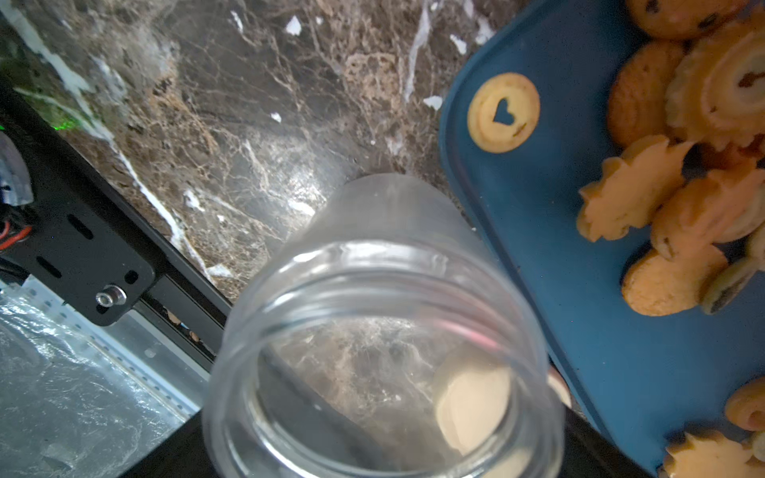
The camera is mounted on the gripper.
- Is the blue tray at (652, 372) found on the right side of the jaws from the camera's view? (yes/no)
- Yes
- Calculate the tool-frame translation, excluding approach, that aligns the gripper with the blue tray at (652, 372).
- Move 6.5 in to the right and 1.9 in down.
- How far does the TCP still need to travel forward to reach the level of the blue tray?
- Roughly 2.0 in ahead of the tips.
